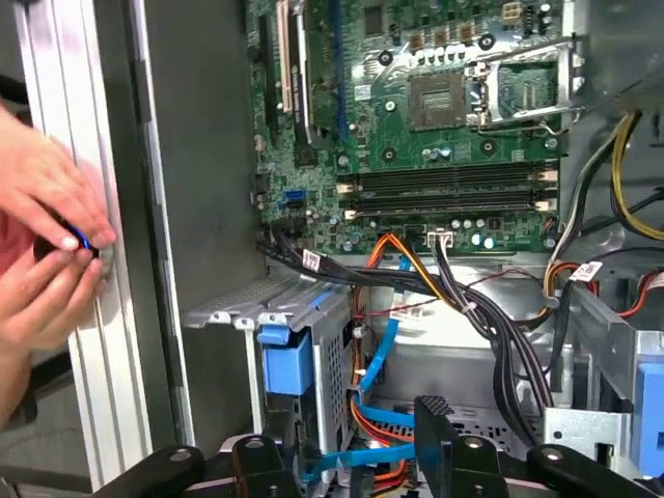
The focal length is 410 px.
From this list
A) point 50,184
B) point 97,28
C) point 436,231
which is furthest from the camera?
point 50,184

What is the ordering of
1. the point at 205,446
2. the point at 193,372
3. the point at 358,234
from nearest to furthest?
the point at 193,372, the point at 205,446, the point at 358,234

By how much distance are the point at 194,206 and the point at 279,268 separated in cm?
13.8

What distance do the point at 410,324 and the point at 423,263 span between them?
63 millimetres

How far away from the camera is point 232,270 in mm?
327

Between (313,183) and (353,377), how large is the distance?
163 mm

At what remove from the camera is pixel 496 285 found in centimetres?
33.7

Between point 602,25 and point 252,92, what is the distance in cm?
25.9

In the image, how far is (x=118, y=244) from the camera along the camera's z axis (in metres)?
0.46

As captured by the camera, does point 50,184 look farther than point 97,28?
Yes

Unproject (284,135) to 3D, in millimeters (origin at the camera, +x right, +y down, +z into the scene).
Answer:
(-39, -103, 359)

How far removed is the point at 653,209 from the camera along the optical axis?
0.949 feet

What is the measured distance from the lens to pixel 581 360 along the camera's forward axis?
0.841 feet

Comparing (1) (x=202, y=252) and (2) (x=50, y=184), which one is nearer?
(1) (x=202, y=252)

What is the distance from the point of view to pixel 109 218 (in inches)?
18.01

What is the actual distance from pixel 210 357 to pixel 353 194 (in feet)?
0.55

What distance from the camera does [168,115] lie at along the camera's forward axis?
9.32 inches

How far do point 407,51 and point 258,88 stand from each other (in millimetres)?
130

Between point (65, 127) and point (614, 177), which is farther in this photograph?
point (65, 127)

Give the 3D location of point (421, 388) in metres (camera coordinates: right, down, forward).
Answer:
(0.084, 0.123, 0.373)

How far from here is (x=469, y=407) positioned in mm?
363

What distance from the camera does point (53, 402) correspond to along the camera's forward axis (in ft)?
4.40

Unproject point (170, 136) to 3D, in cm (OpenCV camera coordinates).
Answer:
(-9.2, -6.8, 23.8)
